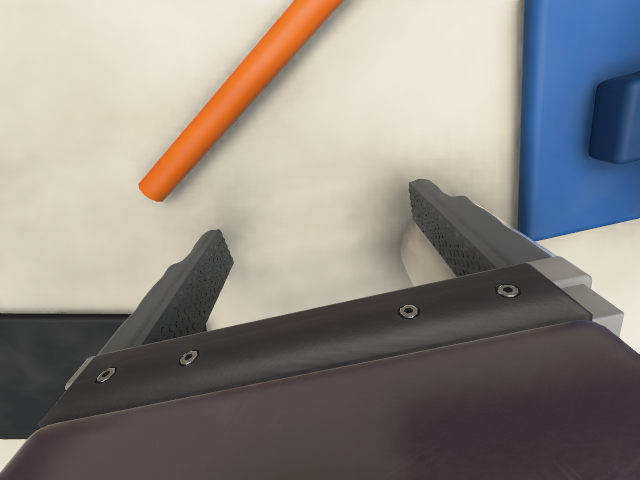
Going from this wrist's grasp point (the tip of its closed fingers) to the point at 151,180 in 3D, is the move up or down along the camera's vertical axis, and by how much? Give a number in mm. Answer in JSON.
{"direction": "up", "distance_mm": 24}

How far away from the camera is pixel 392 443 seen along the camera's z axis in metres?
0.044

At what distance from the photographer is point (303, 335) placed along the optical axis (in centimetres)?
6.9

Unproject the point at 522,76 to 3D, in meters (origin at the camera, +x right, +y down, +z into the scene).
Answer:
(0.107, -0.086, 0.167)

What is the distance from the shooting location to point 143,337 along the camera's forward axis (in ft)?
0.341

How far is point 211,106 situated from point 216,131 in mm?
12

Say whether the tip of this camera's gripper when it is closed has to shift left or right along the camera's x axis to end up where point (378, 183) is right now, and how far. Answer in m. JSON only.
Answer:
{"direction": "right", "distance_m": 0.038}

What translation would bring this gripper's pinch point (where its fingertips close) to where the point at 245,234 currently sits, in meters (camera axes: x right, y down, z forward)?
(-0.047, 0.006, 0.023)

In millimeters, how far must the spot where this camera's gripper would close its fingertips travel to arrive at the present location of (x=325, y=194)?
23

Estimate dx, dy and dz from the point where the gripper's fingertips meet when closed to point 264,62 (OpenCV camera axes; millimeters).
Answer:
(-25, -76, -34)

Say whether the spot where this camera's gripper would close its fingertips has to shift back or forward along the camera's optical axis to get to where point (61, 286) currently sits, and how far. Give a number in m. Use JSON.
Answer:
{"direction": "forward", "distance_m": 0.037}

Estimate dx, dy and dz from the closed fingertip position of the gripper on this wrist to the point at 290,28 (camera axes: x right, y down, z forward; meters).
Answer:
(-0.012, -0.088, -0.040)

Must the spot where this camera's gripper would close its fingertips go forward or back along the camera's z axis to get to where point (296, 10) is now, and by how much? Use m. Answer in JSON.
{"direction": "back", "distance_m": 0.042}

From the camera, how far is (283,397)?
2.17 inches

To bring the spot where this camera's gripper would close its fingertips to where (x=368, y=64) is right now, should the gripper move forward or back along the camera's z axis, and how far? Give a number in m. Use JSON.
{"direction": "back", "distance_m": 0.019}

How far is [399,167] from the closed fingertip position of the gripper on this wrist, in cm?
6.1

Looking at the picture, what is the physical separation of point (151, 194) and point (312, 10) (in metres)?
0.126

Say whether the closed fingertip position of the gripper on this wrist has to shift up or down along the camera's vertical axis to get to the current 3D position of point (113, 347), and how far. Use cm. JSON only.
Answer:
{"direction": "down", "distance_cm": 4.4}

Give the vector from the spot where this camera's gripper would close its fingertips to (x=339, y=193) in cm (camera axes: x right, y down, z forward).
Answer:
(1.4, -2.0, 1.2)
